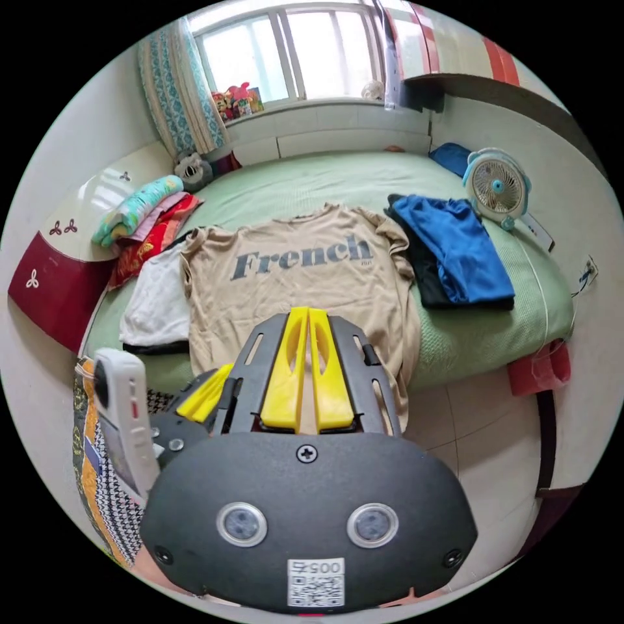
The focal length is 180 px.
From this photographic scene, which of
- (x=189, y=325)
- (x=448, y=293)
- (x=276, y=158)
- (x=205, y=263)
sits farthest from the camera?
(x=276, y=158)

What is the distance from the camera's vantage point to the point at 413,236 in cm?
35.5

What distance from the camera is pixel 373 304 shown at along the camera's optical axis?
34.3 centimetres

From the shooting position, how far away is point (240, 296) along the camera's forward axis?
16.14 inches

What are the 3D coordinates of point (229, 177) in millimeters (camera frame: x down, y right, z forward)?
(-1025, -635, 1045)

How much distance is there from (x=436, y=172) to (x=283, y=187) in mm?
908

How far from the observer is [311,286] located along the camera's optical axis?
1.310ft

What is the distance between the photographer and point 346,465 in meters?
0.041

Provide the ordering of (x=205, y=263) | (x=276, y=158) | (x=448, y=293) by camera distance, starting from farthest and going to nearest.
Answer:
1. (x=276, y=158)
2. (x=205, y=263)
3. (x=448, y=293)

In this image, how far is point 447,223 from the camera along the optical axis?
323mm

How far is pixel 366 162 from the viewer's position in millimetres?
862

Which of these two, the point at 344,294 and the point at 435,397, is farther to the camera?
the point at 435,397

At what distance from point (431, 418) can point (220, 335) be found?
0.823 metres

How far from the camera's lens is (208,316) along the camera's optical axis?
394mm

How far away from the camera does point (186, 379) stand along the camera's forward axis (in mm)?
349

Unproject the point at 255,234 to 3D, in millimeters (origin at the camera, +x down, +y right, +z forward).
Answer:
(-248, -183, 512)

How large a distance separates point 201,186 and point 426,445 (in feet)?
6.831

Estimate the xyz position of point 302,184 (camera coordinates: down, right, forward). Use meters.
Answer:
(-0.617, -0.056, 0.730)

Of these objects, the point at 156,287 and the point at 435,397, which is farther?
the point at 435,397

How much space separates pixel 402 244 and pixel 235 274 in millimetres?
417

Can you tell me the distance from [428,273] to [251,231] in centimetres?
50.1

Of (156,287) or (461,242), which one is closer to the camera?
(461,242)

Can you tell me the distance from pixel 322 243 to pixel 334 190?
369mm
